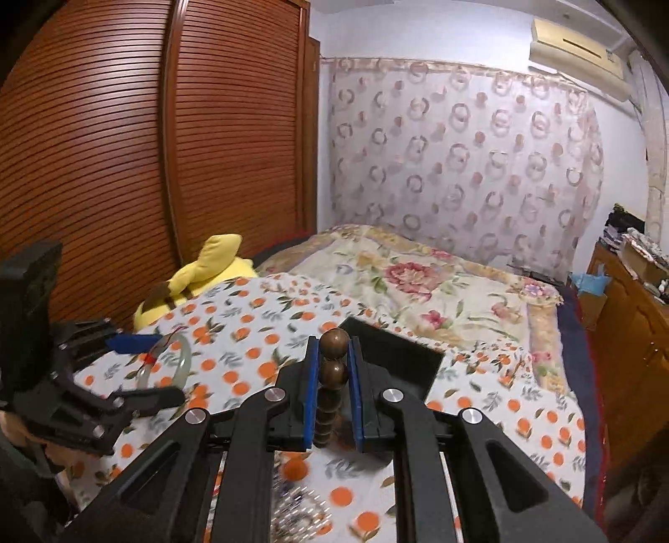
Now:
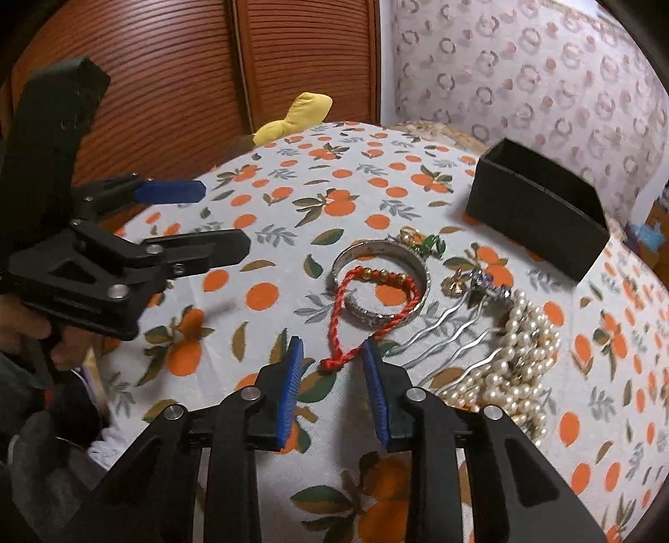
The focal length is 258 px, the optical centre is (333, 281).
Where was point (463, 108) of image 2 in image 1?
[394, 199]
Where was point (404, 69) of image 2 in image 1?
[338, 164]
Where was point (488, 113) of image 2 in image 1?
[419, 201]
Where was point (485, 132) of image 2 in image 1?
[417, 220]
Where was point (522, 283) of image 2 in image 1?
[317, 474]
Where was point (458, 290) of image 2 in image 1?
hidden
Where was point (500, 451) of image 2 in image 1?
on the gripper
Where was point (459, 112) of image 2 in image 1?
[391, 203]
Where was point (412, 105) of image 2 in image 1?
[346, 200]
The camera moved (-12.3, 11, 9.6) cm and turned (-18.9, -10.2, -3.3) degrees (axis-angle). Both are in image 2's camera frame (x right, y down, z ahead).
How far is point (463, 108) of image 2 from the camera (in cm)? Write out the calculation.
Same point in image 1: (394, 199)
Lens distortion: too large to triangulate
Estimated depth ≈ 146.6 cm
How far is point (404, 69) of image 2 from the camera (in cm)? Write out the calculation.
Same point in image 1: (338, 164)
Lens distortion: too large to triangulate
Estimated depth ≈ 153.5 cm
